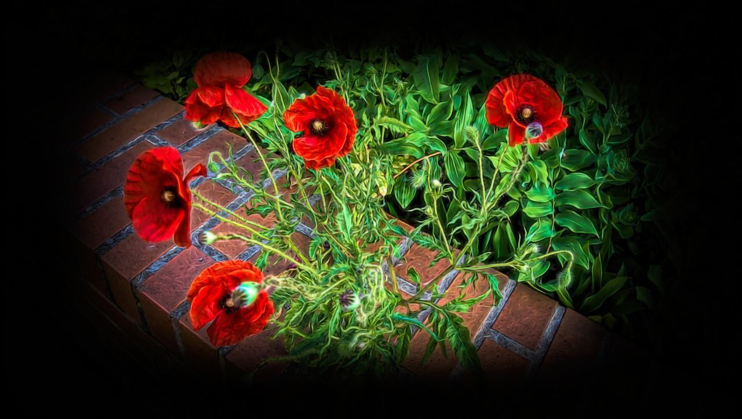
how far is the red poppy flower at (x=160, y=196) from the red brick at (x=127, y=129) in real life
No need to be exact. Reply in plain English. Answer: The estimated distance from the red poppy flower at (x=160, y=196) to the red brick at (x=127, y=129) is 510 mm.
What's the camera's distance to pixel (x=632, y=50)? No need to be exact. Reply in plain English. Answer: Pixel (x=632, y=50) sits 888 mm from the camera.
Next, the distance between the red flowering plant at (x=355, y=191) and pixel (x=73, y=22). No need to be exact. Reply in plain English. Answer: A straight line from the red flowering plant at (x=355, y=191) to pixel (x=73, y=22) would be 826 mm long.
